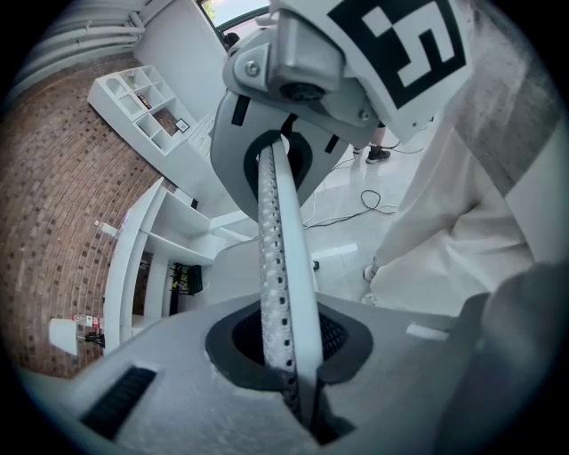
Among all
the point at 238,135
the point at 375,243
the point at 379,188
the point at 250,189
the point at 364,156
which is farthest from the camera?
the point at 364,156

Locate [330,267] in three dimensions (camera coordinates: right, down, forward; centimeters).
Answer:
(29.0, 28.2, 81.7)

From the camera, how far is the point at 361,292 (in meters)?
0.685

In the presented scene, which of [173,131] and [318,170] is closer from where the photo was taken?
[318,170]

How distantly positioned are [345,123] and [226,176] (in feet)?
0.356

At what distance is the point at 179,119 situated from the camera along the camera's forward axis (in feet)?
4.674

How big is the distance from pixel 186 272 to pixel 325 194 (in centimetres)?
155.3

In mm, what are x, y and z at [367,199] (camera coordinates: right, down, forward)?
(637, -190, 937)

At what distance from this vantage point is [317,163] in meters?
0.110

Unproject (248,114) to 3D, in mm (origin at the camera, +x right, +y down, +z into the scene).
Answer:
(-25, -76, 76)

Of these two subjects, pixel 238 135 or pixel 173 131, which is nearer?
pixel 238 135

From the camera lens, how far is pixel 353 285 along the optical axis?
721mm

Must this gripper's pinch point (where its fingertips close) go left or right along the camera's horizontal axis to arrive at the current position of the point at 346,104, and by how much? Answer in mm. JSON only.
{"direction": "right", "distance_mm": 38}

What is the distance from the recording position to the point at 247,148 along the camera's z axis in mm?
93

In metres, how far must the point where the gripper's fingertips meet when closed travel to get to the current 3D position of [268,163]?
0.097

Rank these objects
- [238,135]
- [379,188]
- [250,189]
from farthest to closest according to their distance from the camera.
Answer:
1. [379,188]
2. [250,189]
3. [238,135]

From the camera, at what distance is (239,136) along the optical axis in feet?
0.279

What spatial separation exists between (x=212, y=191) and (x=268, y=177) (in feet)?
6.109

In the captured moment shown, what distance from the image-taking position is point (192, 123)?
1558 millimetres

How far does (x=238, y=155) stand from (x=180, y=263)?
4.972 feet

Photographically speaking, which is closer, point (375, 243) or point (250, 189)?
point (250, 189)

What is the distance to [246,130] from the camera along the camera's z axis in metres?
0.083

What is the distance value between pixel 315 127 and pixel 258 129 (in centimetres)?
4.6

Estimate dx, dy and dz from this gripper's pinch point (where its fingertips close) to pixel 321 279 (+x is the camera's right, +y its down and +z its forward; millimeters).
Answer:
(223, 299, 693)

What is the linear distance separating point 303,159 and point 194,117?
8.533 ft

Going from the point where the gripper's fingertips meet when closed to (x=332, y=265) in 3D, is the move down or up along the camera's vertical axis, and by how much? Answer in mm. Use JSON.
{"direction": "down", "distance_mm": 212}

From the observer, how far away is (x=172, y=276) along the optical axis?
3.613 feet
